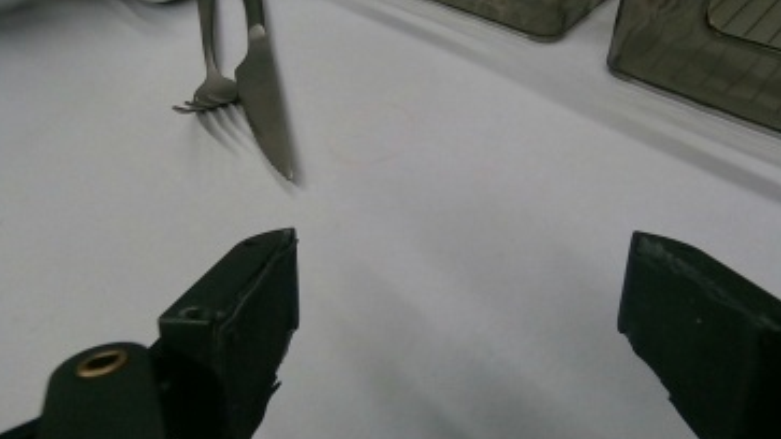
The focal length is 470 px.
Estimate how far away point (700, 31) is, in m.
0.171
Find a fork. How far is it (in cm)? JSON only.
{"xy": [218, 93], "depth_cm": 23.2}
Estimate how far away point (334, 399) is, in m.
0.135
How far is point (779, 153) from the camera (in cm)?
17.0
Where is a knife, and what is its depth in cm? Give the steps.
Location: (257, 72)
Endpoints: (237, 77), (275, 69)
Apparent span = √((275 − 237)² + (77 − 69)²) = 39 px
True span ≈ 2.0 cm
Depth = focal length × true span ÷ apparent span = 470 × 2.0 ÷ 39 = 24.1 cm
